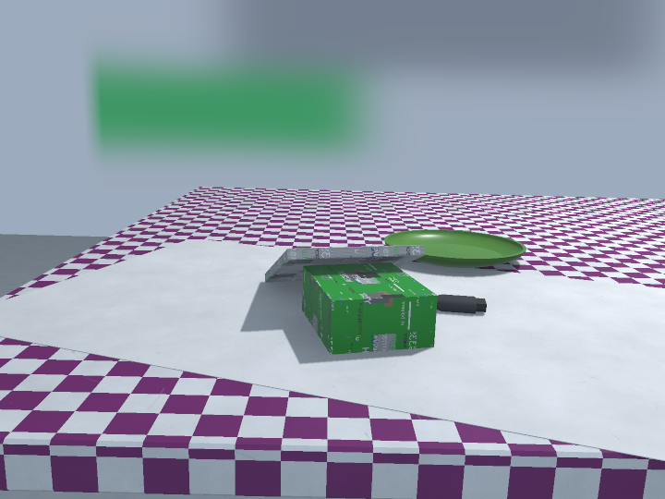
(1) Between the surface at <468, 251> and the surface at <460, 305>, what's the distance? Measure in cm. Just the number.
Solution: 23.4
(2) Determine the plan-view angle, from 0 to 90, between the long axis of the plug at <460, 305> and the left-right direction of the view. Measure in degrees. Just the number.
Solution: 9
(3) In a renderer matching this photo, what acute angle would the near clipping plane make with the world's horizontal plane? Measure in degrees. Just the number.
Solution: 77
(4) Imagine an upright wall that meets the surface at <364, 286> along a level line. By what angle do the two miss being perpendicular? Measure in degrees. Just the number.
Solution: 0
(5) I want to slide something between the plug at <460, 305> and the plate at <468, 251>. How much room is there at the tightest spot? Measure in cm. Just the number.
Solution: 11.0
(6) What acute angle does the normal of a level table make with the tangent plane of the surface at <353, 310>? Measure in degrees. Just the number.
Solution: 0
